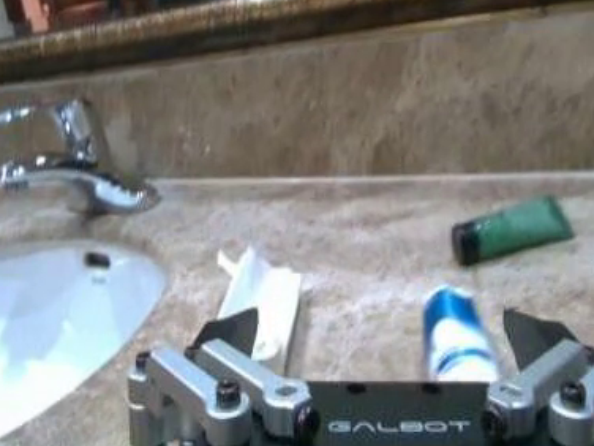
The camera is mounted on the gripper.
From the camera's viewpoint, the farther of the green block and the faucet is the faucet.
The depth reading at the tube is 293 millimeters.
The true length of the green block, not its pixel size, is 99 millimeters.
